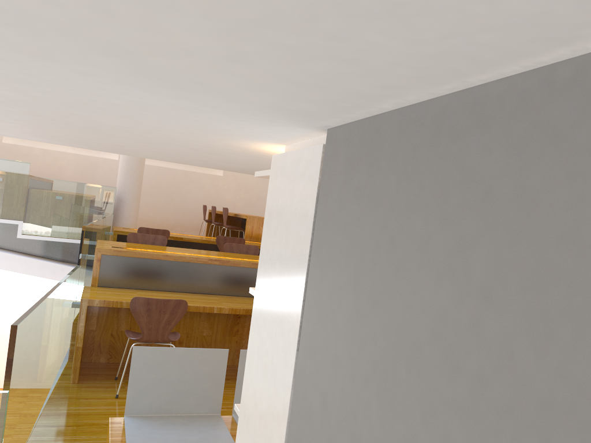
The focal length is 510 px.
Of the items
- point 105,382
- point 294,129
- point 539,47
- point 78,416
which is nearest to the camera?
point 539,47

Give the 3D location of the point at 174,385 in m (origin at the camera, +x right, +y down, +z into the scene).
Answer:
(-0.58, 0.79, 2.46)

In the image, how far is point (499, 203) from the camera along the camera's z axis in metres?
0.56

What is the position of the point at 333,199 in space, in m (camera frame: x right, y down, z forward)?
(0.07, -0.04, 0.96)

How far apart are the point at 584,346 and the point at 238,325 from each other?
13.8 feet

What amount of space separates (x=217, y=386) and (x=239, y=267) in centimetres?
204

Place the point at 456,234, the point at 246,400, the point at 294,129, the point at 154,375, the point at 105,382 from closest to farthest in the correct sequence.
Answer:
the point at 456,234 < the point at 294,129 < the point at 246,400 < the point at 154,375 < the point at 105,382

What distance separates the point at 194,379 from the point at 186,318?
190cm

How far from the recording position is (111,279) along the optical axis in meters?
4.17

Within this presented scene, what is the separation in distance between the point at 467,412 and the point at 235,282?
4040 millimetres

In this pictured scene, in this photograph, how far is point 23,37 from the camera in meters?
0.66

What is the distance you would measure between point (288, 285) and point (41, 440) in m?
2.33

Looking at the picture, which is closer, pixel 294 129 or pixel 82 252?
pixel 294 129

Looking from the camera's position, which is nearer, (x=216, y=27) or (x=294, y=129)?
(x=216, y=27)

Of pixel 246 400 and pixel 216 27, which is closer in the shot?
pixel 216 27

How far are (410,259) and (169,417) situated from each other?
82.2 inches

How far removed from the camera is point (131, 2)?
0.49 metres

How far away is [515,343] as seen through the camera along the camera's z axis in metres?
0.51

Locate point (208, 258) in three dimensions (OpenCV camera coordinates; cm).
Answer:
(-75, 32, 442)

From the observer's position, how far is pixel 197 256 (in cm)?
446

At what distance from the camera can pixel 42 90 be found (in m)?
1.01

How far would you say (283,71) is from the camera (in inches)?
26.1

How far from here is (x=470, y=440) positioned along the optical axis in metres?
0.56
